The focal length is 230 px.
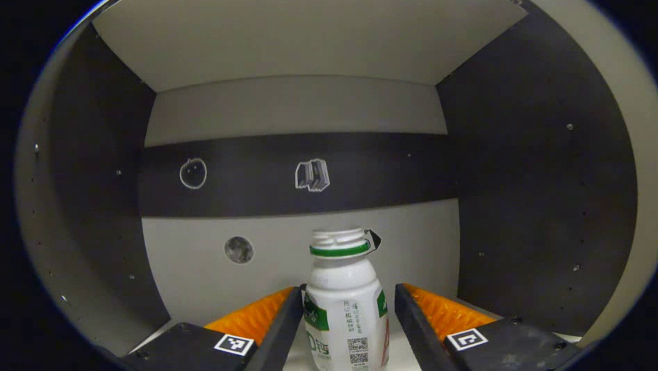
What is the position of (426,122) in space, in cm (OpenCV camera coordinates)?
(15.6, -11.6, 32.0)

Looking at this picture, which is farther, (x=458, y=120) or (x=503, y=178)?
(x=458, y=120)

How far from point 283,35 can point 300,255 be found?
316 mm

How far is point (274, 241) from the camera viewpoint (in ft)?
0.887

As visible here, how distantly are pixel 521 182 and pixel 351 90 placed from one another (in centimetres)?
27.9

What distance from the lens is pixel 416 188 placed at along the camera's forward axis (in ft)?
0.995

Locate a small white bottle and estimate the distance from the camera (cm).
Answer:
(346, 319), 11.3 cm

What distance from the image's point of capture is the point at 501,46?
16.6cm

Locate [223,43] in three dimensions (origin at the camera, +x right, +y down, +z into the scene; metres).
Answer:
(-0.137, -0.200, 0.202)

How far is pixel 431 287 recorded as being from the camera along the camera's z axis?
297 mm

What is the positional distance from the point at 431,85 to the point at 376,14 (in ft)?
0.689

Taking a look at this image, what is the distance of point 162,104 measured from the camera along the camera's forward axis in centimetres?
26.5

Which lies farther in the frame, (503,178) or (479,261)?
(479,261)

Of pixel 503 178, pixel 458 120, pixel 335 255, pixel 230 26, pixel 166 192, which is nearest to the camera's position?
pixel 335 255

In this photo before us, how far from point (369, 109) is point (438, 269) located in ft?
0.996

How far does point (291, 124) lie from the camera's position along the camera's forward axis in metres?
0.290

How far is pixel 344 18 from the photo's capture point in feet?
0.604

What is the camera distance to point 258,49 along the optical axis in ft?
0.752
